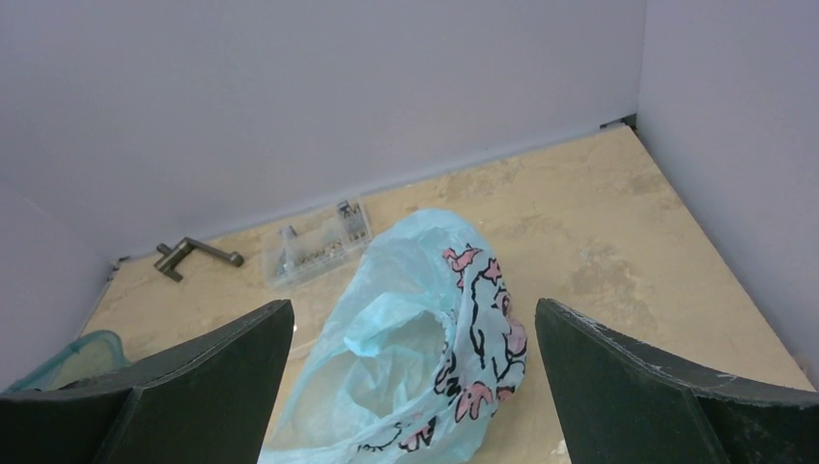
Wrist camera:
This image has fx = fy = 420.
(1) In the direction the gripper is pointing, how far off is the bag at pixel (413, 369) (centimetres)? No need to be exact. Tell me briefly.
Solution: 16 centimeters or so.
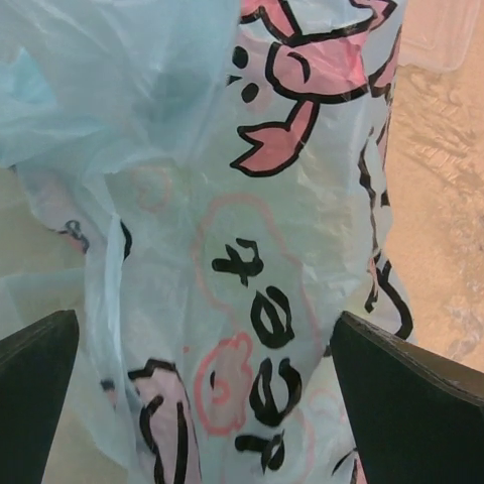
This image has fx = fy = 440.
(2) In the direction the gripper is pointing, how far off is the bag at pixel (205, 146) (centimetres)? No need to be exact. Tell me briefly.
Solution: 3 centimeters or so.
